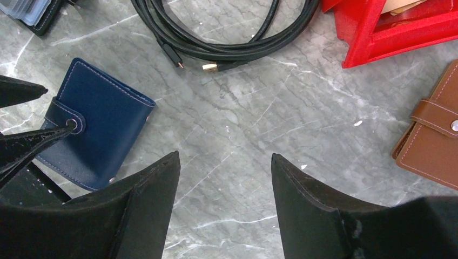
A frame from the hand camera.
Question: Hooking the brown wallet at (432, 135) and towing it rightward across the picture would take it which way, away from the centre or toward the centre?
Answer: Away from the centre

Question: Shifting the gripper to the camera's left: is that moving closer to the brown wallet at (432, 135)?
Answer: No

